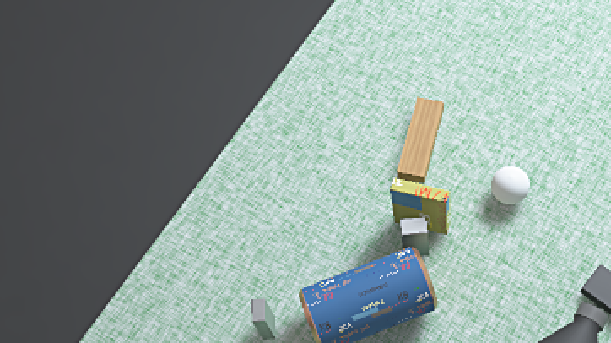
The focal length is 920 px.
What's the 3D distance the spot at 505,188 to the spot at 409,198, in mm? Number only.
105
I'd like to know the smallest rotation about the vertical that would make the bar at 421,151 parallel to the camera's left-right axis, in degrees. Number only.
74
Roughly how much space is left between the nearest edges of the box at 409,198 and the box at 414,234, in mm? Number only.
10
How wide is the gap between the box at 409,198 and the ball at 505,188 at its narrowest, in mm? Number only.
51
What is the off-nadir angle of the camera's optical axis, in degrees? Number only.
28
